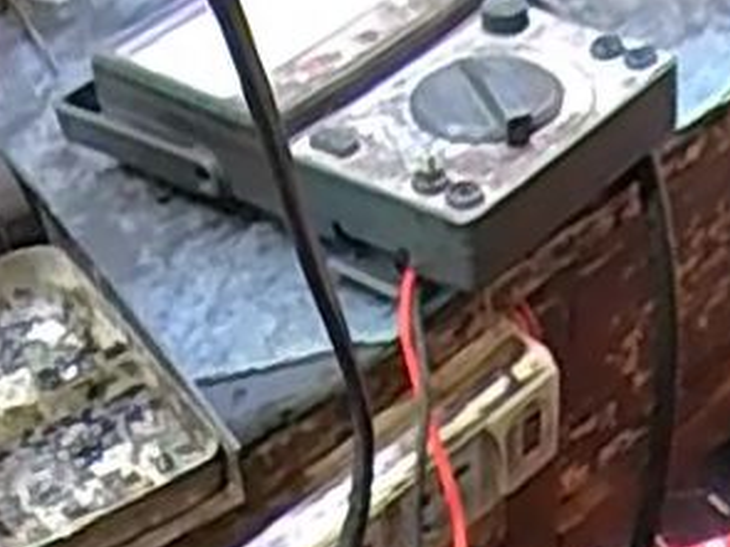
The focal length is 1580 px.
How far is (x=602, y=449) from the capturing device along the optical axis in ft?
2.195

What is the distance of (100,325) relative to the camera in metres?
0.472

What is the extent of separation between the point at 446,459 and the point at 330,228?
79 millimetres

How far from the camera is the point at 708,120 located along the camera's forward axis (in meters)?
0.560

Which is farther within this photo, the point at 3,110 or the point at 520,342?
the point at 3,110

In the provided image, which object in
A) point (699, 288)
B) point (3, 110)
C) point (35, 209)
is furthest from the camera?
point (699, 288)

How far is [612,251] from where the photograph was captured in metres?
0.574

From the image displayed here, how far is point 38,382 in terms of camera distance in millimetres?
467

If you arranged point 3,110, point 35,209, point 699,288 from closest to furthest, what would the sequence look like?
point 35,209
point 3,110
point 699,288

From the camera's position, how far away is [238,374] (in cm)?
47.1

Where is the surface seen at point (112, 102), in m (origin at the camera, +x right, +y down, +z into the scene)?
(-0.085, -0.057, 0.538)

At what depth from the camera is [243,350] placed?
478mm

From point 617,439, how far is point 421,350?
0.211m

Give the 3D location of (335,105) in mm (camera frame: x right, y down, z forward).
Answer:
(-9, -53, 498)

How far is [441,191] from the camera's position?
17.96 inches

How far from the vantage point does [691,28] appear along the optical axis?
1.954 feet

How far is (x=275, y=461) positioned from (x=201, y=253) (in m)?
0.086

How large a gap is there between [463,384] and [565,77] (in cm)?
10.2

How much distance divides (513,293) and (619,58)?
0.269 feet

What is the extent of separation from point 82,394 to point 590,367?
0.251m

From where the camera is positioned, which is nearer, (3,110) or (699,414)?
(3,110)

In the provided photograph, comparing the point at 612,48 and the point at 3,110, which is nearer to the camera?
the point at 612,48

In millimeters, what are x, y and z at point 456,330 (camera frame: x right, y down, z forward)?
(29, 18, 498)
